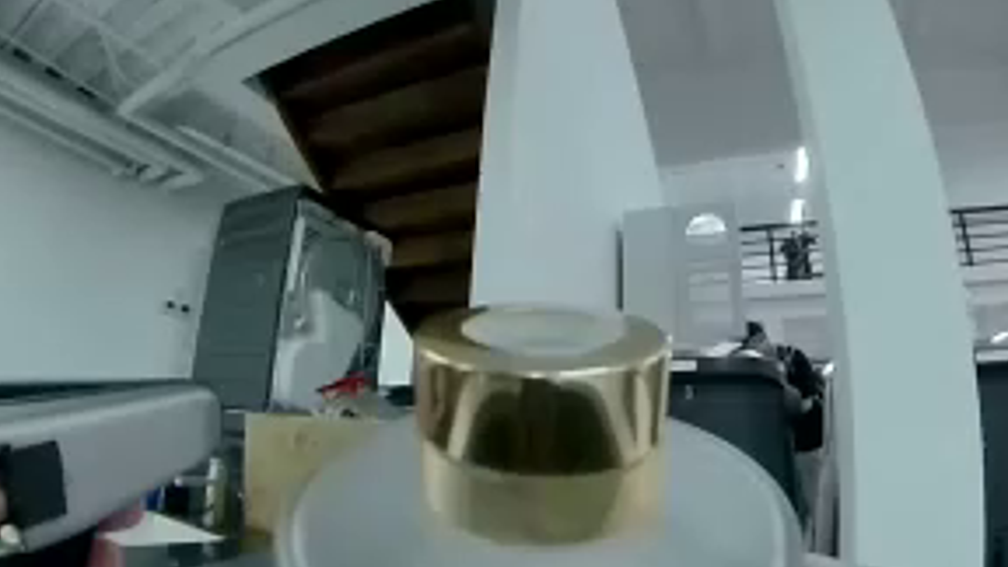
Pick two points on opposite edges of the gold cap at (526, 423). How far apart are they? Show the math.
True span: about 2.9 cm
Opposite edges: (418, 423), (663, 423)
Span in pixels = 663 - 418 = 245 px
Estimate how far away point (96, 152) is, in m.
2.494
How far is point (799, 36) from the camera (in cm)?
97.6
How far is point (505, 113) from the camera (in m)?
1.498
